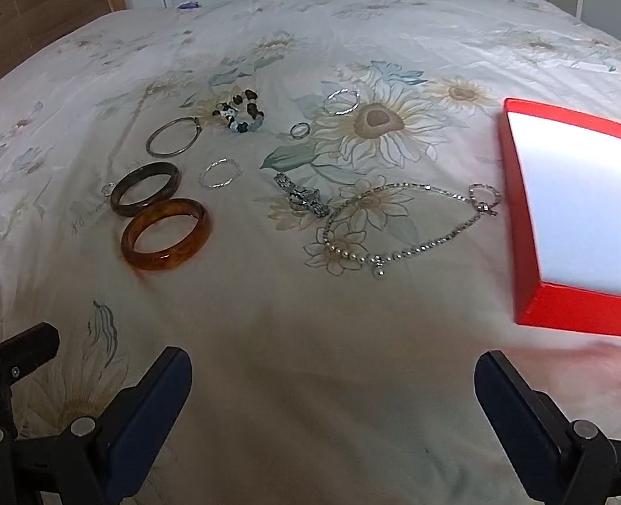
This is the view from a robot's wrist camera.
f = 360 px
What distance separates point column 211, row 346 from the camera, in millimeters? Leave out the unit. 199
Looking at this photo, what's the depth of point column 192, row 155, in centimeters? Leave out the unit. 34.9
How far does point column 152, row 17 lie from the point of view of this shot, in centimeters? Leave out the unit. 111.0
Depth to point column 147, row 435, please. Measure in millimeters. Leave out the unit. 76
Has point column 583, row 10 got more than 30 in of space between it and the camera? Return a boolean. true
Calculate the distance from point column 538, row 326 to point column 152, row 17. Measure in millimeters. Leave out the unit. 1549
